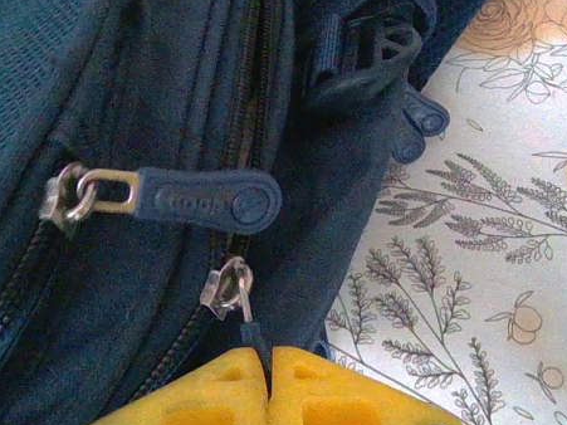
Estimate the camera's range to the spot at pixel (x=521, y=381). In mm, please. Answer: 176 mm.
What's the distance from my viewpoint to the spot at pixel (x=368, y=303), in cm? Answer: 19.0 cm.
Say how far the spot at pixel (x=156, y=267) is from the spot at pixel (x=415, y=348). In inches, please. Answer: About 4.7 in, straight-line.
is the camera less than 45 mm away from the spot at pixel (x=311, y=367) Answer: no
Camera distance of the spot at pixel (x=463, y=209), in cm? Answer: Looks like 19.2 cm.
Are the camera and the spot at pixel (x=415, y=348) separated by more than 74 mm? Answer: yes
